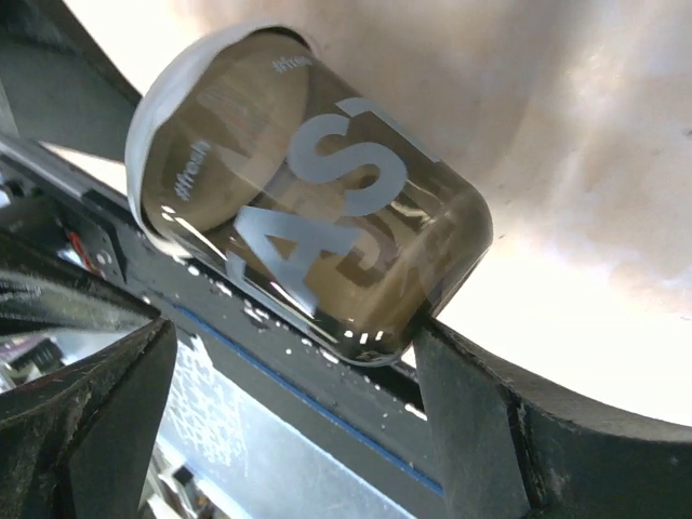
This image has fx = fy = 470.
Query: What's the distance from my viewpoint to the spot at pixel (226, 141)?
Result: 125 millimetres from the camera.
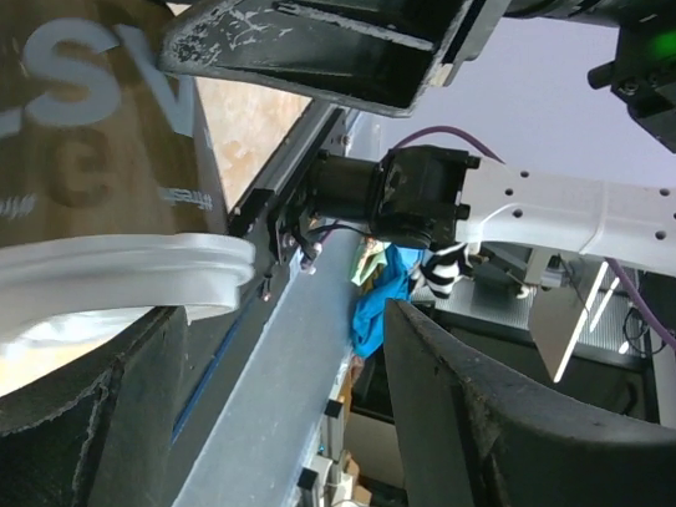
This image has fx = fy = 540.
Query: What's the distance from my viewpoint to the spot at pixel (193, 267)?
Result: 137 millimetres from the camera.
